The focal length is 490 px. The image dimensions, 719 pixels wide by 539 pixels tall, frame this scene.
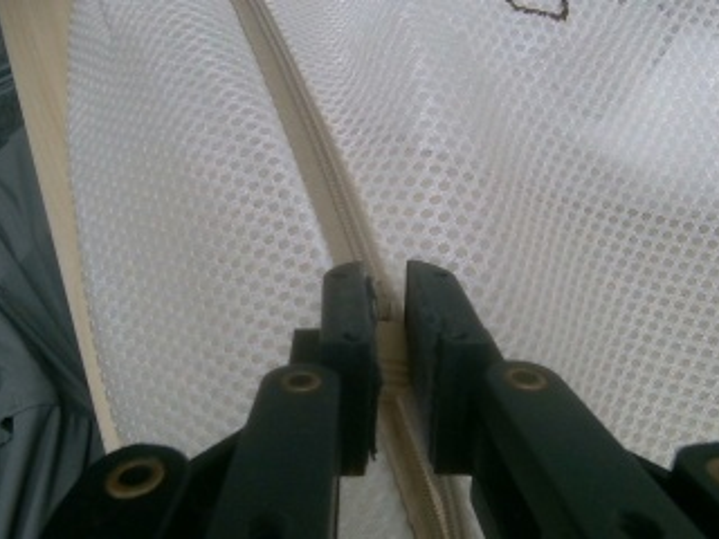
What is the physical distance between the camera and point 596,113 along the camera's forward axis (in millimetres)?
163

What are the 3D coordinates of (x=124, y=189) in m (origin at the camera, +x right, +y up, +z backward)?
(-0.067, 0.023, -0.137)

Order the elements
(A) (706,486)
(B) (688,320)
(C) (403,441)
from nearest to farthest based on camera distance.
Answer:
(A) (706,486) → (C) (403,441) → (B) (688,320)

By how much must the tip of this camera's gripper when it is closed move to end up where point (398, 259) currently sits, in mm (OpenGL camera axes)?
(5, 9, -1)

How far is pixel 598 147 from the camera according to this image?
161 mm

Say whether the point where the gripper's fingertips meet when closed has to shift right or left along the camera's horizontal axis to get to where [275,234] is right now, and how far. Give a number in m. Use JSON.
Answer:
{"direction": "left", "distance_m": 0.022}

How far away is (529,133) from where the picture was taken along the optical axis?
16.2 cm

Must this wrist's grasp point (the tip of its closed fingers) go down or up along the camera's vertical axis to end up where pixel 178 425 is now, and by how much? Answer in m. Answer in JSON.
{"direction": "down", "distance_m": 0.025}

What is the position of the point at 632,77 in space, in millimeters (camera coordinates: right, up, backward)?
(89, 63, -162)

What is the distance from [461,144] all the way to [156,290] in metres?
0.10

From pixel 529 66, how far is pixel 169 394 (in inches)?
5.93

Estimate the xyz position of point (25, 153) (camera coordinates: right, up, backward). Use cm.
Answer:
(-19.7, 6.8, -27.8)

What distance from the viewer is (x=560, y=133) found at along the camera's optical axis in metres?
0.16

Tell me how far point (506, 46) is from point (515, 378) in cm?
13.8

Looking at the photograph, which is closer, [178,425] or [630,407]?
[178,425]

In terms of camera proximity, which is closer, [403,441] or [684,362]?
[403,441]

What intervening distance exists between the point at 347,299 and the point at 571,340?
0.07 meters

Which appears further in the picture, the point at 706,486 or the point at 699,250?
the point at 699,250

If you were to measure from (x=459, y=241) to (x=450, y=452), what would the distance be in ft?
0.20

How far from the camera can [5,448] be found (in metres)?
0.24

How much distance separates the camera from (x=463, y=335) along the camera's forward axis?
0.246 ft

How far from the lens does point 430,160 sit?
0.15m

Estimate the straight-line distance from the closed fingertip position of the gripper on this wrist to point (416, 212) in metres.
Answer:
0.03

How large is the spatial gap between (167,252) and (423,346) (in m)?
0.08

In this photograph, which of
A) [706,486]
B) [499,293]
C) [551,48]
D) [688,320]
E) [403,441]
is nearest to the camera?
[706,486]

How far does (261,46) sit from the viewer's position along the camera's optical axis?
0.15 m

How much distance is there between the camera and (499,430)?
0.06 metres
